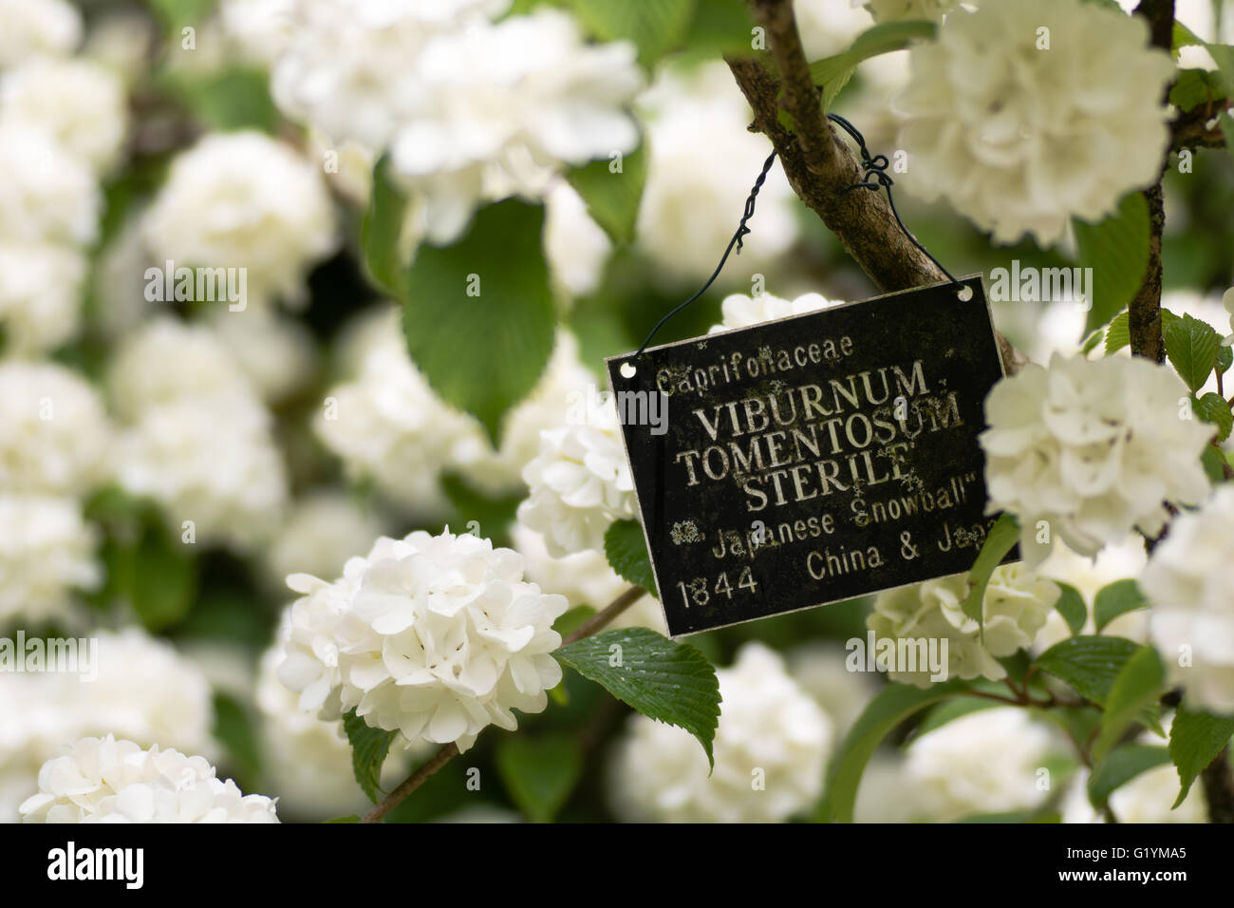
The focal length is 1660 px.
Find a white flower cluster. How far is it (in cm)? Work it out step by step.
Location: (424, 639)
Opposite edges: (289, 641), (560, 639)
Span in the image = sqrt((560 - 289)^2 + (641 - 639)^2) = 271 px
Actual span ≈ 6.4 cm
Distance from the camera = focal length * actual span / span in the image = 1660 * 6.4 / 271 = 39.2 cm
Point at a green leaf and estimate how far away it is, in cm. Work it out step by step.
Location: (482, 312)
Opposite edges: (468, 411), (500, 201)
Span in the image = sqrt((500 - 468)^2 + (411 - 201)^2) = 212 px
Actual span ≈ 5.3 cm
Distance from the camera = focal length * actual span / span in the image = 1660 * 5.3 / 212 = 41.5 cm
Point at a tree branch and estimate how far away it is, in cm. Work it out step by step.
Location: (455, 750)
Opposite edges: (361, 822), (640, 587)
Span in the image = sqrt((640 - 361)^2 + (822 - 587)^2) = 365 px
Actual span ≈ 9.1 cm
Distance from the camera = focal length * actual span / span in the image = 1660 * 9.1 / 365 = 41.4 cm
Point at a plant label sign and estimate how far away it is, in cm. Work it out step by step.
Location: (811, 454)
Opposite edges: (645, 528), (1000, 368)
Span in the image = sqrt((1000 - 645)^2 + (528 - 368)^2) = 389 px
Actual span ≈ 9.4 cm
Distance from the camera = focal length * actual span / span in the image = 1660 * 9.4 / 389 = 40.1 cm
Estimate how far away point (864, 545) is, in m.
0.40
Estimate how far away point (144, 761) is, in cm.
40.1
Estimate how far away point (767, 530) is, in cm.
40.5
